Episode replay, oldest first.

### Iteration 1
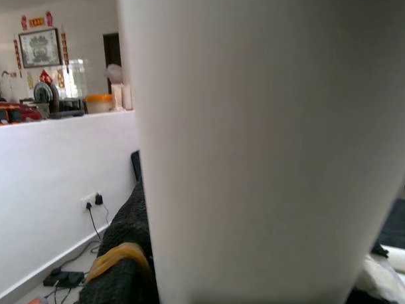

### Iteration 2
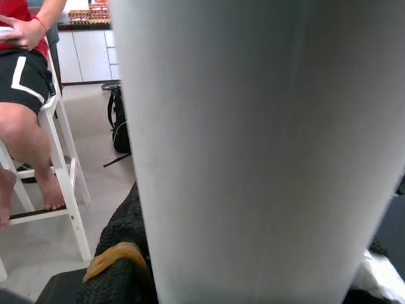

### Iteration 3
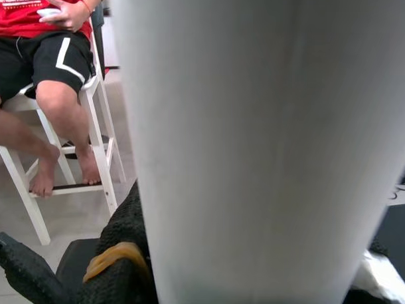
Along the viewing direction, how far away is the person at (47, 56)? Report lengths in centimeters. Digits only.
84.1
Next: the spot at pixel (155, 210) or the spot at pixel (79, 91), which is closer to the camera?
spot at pixel (155, 210)
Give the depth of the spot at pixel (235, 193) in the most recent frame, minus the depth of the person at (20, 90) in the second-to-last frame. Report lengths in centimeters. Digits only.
-72.6
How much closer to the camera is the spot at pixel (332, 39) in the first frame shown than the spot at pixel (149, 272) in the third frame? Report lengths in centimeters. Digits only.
3.2
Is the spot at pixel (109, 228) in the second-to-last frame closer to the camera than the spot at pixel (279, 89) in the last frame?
no
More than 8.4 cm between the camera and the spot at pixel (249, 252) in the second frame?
no
